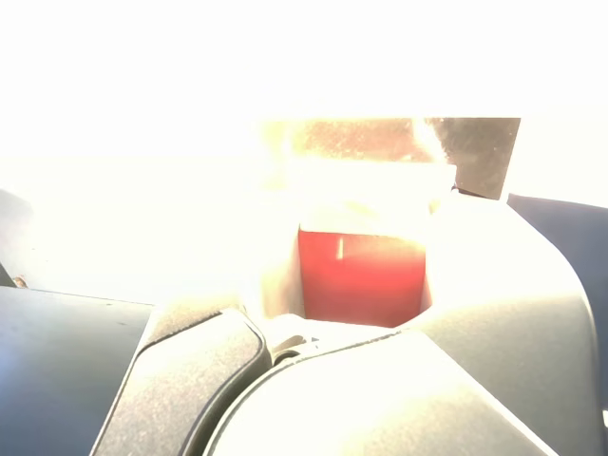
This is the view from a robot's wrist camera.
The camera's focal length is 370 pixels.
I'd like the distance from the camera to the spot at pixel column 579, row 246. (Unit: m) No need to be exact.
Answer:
Looks like 0.14m.
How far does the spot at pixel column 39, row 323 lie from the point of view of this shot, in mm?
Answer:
The camera is 253mm from the spot at pixel column 39, row 323.
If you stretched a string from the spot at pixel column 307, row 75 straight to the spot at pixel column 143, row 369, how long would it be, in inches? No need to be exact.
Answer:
Around 4in.
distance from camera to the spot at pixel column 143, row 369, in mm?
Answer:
The camera is 65mm from the spot at pixel column 143, row 369.
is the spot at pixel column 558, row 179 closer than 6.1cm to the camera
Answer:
no
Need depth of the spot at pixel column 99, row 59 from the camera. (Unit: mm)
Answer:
Around 140mm.
